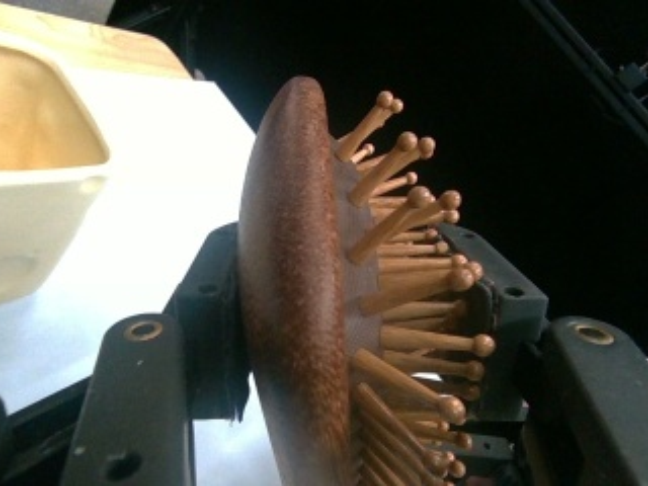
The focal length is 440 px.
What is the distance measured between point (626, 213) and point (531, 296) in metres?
1.04

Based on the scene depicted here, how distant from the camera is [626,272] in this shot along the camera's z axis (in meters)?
0.97

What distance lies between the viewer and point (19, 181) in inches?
5.84

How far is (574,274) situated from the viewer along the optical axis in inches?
40.20

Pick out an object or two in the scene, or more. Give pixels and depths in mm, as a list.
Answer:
- hairbrush (296, 294): 70 mm

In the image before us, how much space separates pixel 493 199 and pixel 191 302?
3.551 ft

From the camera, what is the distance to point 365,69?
1.15 metres

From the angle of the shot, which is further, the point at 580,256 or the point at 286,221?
the point at 580,256

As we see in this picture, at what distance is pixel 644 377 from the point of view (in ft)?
0.21

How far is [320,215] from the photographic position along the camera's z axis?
75 millimetres

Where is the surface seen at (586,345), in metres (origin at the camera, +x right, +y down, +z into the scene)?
(0.041, 0.016, 0.071)

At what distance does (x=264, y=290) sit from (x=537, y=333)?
5.1 centimetres

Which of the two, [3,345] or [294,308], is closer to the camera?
[294,308]

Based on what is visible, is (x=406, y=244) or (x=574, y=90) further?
(x=574, y=90)

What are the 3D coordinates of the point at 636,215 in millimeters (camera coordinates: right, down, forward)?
(641, -56, 933)

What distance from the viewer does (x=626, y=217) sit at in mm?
944

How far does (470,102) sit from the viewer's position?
1.04 m

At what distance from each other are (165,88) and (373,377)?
1.462 ft
